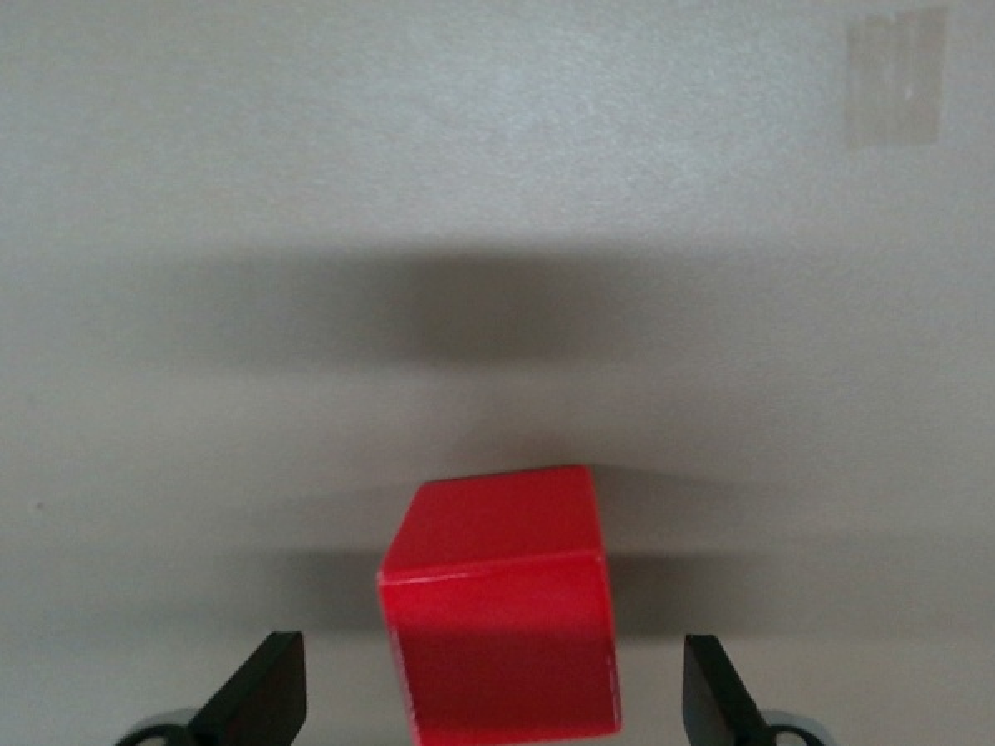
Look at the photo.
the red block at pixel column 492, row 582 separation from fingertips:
3.8 centimeters
